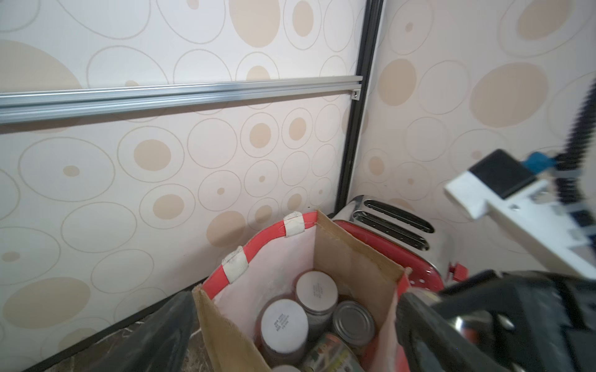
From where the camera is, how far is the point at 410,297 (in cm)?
8.7

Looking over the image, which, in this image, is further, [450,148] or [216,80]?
[450,148]

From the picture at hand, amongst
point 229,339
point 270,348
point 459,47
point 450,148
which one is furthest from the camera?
point 450,148

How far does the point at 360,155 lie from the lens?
27.78 inches

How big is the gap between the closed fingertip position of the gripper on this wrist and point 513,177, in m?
0.173

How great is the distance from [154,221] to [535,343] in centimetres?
53.9

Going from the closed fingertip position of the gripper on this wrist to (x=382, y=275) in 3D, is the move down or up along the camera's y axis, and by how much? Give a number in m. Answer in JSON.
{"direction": "down", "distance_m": 0.085}

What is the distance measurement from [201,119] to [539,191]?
18.24 inches

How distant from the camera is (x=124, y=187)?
1.264ft

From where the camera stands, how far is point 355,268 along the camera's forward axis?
383 mm

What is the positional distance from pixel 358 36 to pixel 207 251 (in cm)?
66.8

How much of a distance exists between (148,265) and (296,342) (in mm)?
365

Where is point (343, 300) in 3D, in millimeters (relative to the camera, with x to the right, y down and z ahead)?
(101, 225, 436)

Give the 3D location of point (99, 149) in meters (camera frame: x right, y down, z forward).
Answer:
(-0.322, -0.055, 0.341)

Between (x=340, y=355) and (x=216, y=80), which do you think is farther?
(x=216, y=80)

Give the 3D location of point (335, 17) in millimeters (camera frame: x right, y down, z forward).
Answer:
(94, -372, 490)

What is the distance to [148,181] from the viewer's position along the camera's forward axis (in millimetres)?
404

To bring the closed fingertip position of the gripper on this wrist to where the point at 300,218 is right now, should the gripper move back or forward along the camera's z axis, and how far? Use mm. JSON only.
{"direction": "forward", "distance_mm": 297}

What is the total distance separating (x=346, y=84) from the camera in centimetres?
56.8

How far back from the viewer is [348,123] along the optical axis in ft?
2.216

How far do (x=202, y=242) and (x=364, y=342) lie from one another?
414 mm

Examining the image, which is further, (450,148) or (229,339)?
(450,148)

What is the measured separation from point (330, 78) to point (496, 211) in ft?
1.550

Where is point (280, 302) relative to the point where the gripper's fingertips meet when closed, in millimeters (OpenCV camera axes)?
(-29, 156, 298)

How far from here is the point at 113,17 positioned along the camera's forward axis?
0.949 feet

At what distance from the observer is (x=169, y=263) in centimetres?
49.9

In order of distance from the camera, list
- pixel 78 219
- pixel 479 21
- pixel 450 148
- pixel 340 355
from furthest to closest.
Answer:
pixel 450 148
pixel 479 21
pixel 78 219
pixel 340 355
